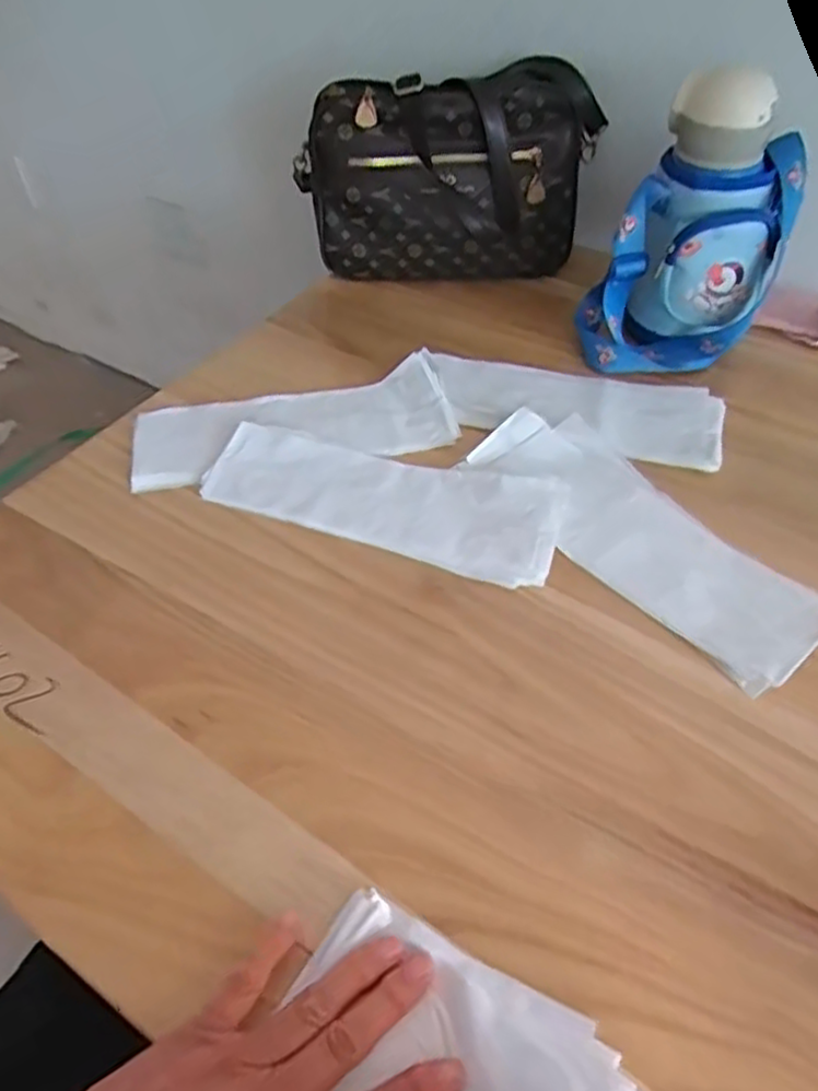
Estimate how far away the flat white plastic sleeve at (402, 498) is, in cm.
54.6
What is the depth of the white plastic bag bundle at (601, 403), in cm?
60.9
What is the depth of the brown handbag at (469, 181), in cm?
71.2
